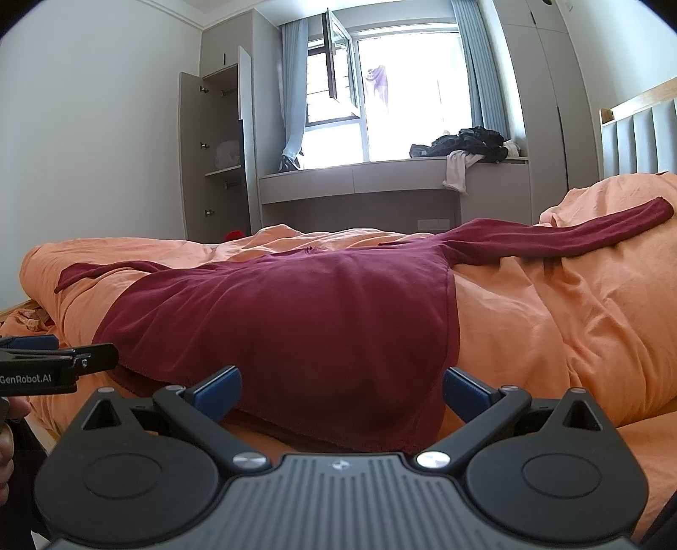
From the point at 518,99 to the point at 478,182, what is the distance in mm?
679

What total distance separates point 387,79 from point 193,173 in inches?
77.31

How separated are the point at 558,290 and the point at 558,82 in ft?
6.75

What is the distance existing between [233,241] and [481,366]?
3.315 feet

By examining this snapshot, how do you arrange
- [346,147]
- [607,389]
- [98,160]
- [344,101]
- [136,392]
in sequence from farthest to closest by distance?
1. [346,147]
2. [344,101]
3. [98,160]
4. [136,392]
5. [607,389]

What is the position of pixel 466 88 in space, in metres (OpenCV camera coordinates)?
(1.044, -1.779, 2.095)

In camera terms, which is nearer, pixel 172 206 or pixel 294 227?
pixel 172 206

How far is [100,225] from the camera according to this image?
4.742 ft

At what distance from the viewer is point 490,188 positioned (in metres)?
1.71

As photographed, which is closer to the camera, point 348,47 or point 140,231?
point 140,231

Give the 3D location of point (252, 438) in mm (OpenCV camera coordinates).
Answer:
(-77, 118, 237)

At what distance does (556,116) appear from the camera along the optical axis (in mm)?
1427

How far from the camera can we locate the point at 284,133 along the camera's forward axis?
240.5 cm

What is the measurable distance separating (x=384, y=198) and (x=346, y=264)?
2.24m

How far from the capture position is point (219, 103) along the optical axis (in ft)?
7.43

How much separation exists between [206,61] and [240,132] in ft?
3.43

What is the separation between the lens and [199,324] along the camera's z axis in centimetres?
27.0

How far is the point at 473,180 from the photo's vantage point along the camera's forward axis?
172.1 centimetres

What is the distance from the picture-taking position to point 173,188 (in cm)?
197.3

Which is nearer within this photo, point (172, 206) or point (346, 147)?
point (172, 206)

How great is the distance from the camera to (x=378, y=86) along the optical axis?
8.185ft

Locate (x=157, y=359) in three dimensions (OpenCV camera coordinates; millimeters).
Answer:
(-180, 60, 261)

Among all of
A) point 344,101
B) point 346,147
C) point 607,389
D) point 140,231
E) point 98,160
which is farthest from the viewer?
point 346,147
